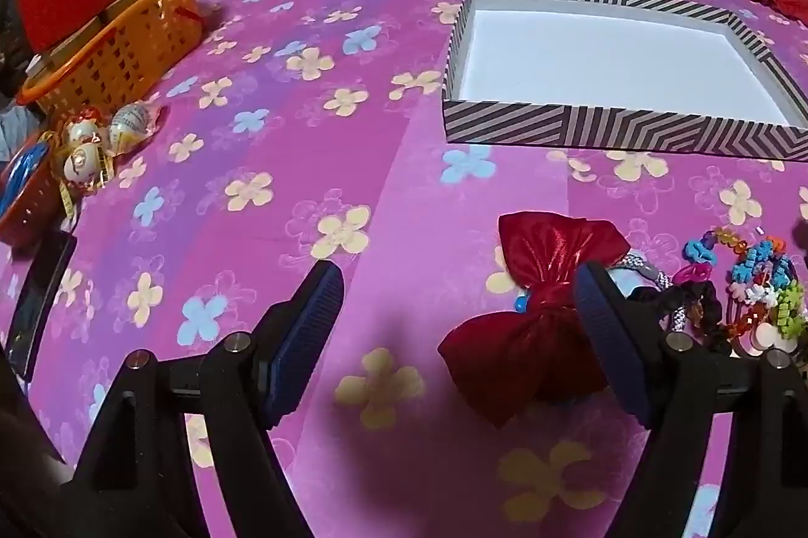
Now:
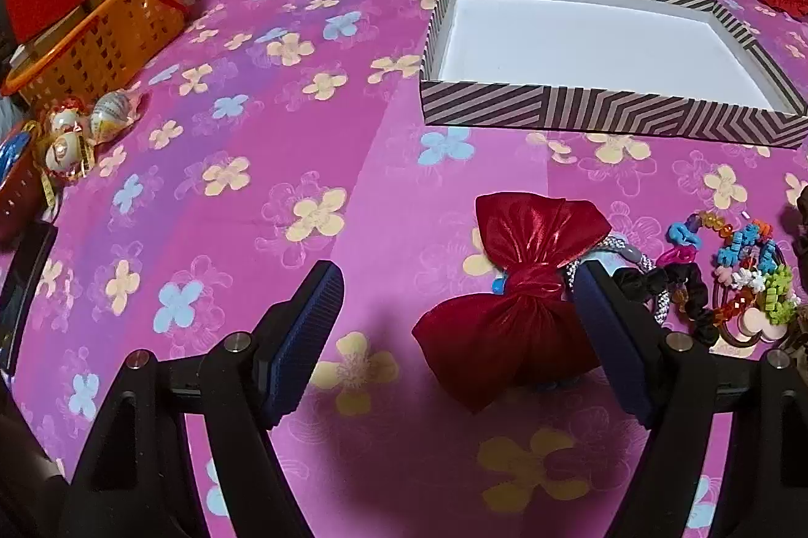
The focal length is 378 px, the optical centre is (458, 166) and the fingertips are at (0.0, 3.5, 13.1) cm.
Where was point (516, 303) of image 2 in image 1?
[538, 321]
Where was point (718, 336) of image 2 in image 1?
[731, 350]
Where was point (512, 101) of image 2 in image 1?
[534, 120]
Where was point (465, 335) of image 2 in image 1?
[488, 353]
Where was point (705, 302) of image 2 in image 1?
[719, 318]
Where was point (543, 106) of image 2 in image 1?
[563, 125]
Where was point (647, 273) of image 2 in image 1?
[664, 291]
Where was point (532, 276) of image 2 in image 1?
[553, 295]
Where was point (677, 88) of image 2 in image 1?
[694, 105]
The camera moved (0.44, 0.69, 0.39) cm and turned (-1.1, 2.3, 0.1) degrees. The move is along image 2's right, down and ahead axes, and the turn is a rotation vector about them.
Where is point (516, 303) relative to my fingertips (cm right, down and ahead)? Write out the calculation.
Match in image 1: (538, 321)
Lens distortion: small
Without the rotation = (538, 321) rotated by (1.1, -2.3, -0.1) degrees = (522, 311)
Shift in y = 311 - 303 = 8 px, too small to triangulate
Depth by eye ~ 14.9 cm
Right of the camera ~ 2.4 cm
Down from the camera ~ 5.7 cm
Offset = (right, down, depth) - fingertips = (2.4, 5.7, 14.9) - (0.0, 3.5, 13.1) = (2.4, 2.2, 1.8) cm
Between the fingers? no
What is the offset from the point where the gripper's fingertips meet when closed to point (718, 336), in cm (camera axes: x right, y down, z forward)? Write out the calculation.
Match in image 1: (731, 350)
Lens distortion: too large to triangulate
Depth by eye ~ 13.6 cm
Right of the camera ~ 12.5 cm
Down from the camera ~ 8.2 cm
Offset = (right, down, depth) - fingertips = (12.5, 8.2, 13.6) - (0.0, 3.5, 13.1) = (12.5, 4.7, 0.5) cm
Between the fingers? no
